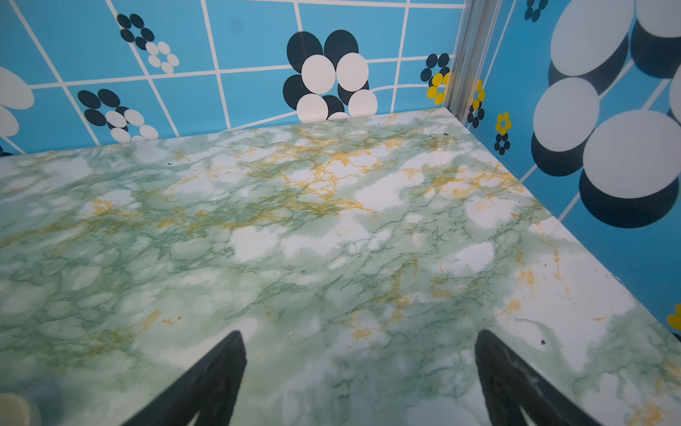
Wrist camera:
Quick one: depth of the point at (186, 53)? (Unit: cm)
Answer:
35.0 centimeters
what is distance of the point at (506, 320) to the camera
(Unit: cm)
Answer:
18.2 centimeters
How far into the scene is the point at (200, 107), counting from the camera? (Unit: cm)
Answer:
39.4 centimeters
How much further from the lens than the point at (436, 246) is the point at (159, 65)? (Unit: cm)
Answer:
12.2 centimeters
